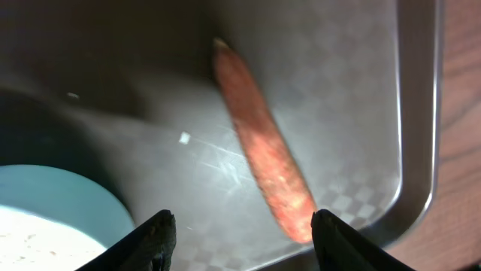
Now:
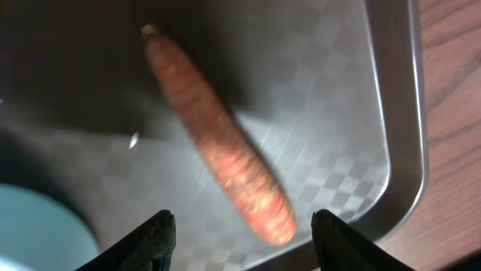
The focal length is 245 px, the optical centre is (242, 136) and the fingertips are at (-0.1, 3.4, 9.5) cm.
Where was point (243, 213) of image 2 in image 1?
[277, 210]
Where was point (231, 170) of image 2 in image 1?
[273, 171]
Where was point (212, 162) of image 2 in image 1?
[255, 161]
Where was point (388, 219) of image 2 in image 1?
[397, 228]
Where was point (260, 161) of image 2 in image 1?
[295, 165]
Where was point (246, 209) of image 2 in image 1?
[280, 207]
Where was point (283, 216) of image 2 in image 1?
[310, 216]
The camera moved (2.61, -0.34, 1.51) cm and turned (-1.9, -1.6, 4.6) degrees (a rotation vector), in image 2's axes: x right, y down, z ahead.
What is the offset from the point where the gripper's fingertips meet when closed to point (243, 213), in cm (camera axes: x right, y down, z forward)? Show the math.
Same point in image 1: (277, 210)
Lens distortion: small
With the camera's turn undone = (277, 210) rotated by (1.9, 1.6, -4.6) degrees = (289, 198)
Disparity in x = 289 − 243 = 46 px
Pixels from centre = 289 − 242 = 47 px
Depth = (focal length × move right − pixels from centre × move ahead) ÷ disparity = (245 × 2.61 − 47 × 1.51) ÷ 46 = (639.45 − 70.97) ÷ 46 = 568.48 ÷ 46 = 12.4 cm
Right of the camera = (x − centre x) × depth ÷ focal length = (243 − 242) × 12.4 ÷ 245 = 0.1 cm
Down from the camera = (y − centre y) × depth ÷ focal length = (213 − 136) × 12.4 ÷ 245 = 3.9 cm
Offset = (right, down, depth) − fingertips = (0.1, 3.9, 12.4) − (-0.1, 3.4, 9.5) = (0.2, 0.5, 2.9) cm
Between the fingers? no
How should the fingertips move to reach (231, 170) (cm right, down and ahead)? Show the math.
Same point in image 1: (273, 171)
Lens distortion: small
With the camera's turn undone = (273, 171) rotated by (1.9, 1.6, -4.6) degrees = (282, 160)
Disparity in x = 282 − 231 = 51 px
Pixels from centre = 282 − 242 = 40 px
Depth = (focal length × move right − pixels from centre × move ahead) ÷ disparity = (245 × 2.61 − 40 × 1.51) ÷ 51 = (639.45 − 60.4) ÷ 51 = 579.05 ÷ 51 = 11.4 cm
Right of the camera = (x − centre x) × depth ÷ focal length = (231 − 242) × 11.4 ÷ 245 = -0.5 cm
Down from the camera = (y − centre y) × depth ÷ focal length = (170 − 136) × 11.4 ÷ 245 = 1.6 cm
Offset = (right, down, depth) − fingertips = (-0.5, 1.6, 11.4) − (-0.1, 3.4, 9.5) = (-0.4, -1.8, 1.9) cm
Between the fingers? no
